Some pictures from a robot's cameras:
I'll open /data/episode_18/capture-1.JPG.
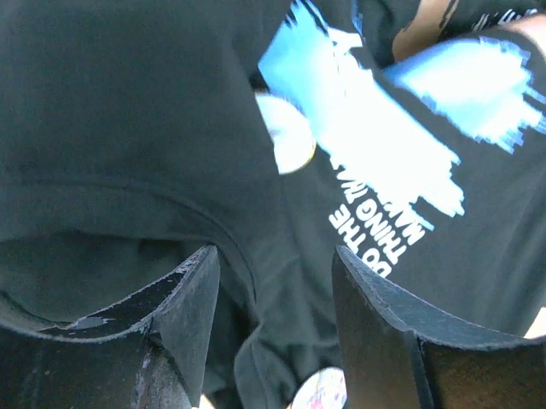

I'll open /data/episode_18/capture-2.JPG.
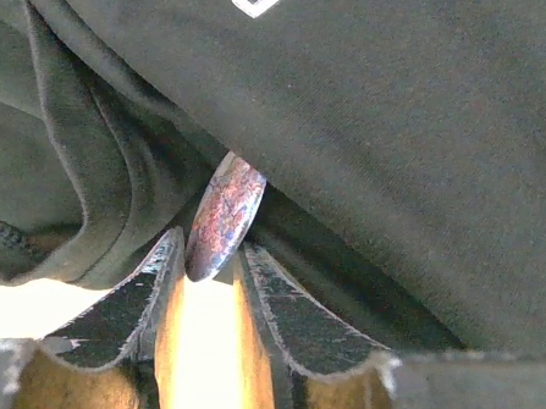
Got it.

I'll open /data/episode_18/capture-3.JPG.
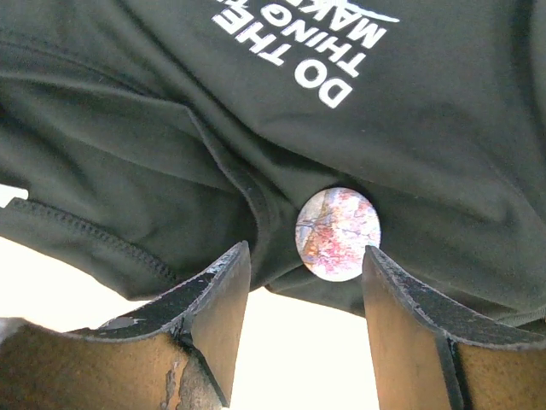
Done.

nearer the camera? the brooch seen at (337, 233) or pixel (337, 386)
brooch seen at (337, 233)
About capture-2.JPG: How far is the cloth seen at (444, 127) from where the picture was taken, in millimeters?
129
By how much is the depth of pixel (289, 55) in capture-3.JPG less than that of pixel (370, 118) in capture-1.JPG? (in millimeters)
35
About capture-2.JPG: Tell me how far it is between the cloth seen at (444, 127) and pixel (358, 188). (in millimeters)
25
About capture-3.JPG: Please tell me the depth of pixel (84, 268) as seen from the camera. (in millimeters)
188
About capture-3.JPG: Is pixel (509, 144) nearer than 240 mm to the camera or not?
yes
